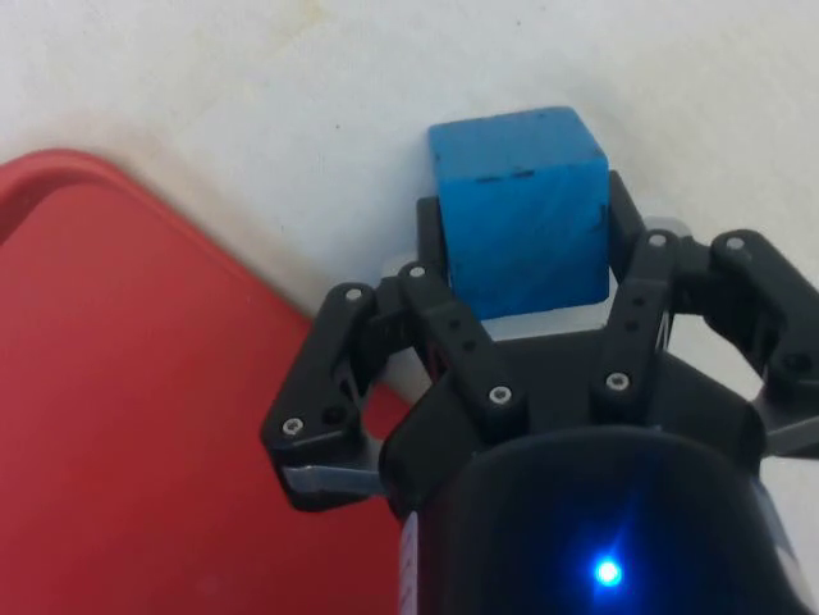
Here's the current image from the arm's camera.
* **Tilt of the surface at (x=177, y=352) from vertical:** 90°
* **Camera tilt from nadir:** 31°
